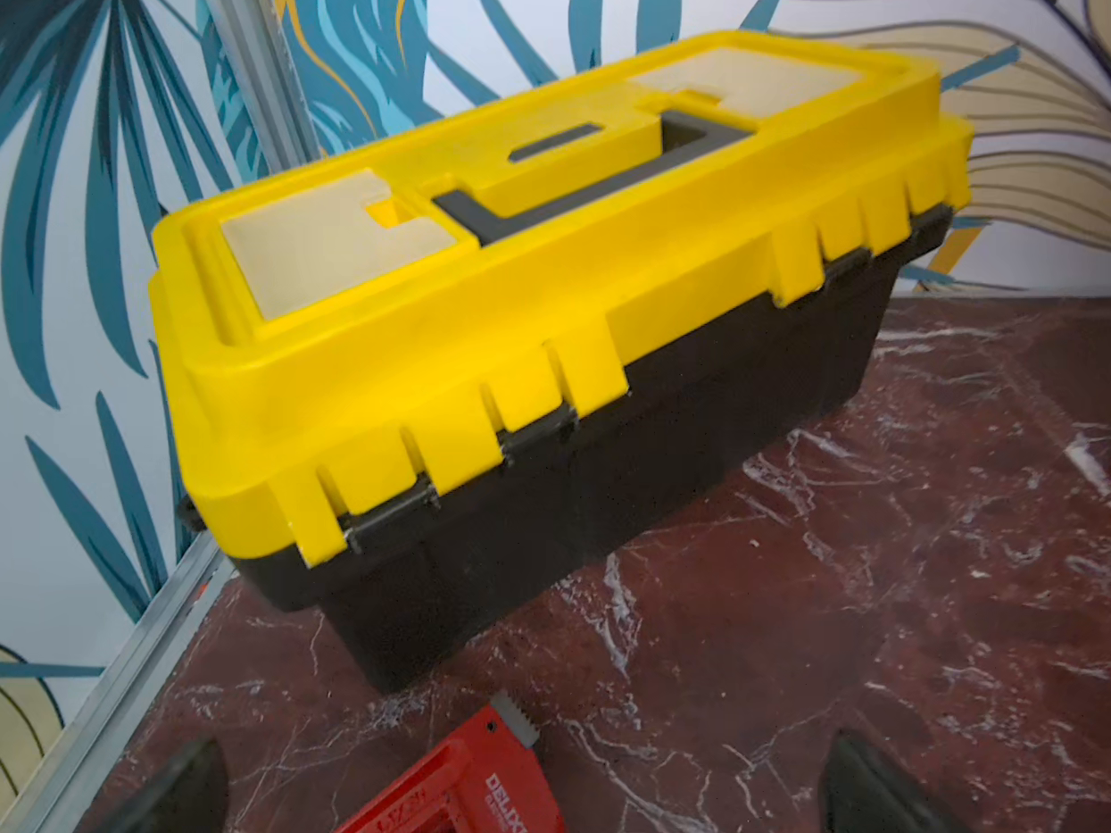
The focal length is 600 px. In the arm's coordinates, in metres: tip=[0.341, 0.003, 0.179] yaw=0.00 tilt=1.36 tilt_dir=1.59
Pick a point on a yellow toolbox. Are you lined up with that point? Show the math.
Yellow toolbox: at (492, 327)
Spot straight below the gripper: below the picture
Offset right in the picture ≈ -0.010 m
Offset up in the picture ≈ 0.128 m
Picture right, in the arm's axes = (cos(yaw), sin(yaw)) = (cos(0.00), sin(0.00)) = (1.000, 0.000)
Picture up, in the arm's axes = (-sin(yaw), cos(yaw)) = (0.000, 1.000)
Move = offset right · picture right + offset up · picture up = -0.010 · (1.000, 0.000) + 0.128 · (0.000, 1.000) = (-0.010, 0.128) m
Target = tip + move = (0.341, 0.003) + (-0.010, 0.128) = (0.331, 0.131) m
Distance to move = √((-0.010)² + 0.128²) = 0.128 m
Lined up (within 0.02 m)? 0.128 ≥ 0.02, so no
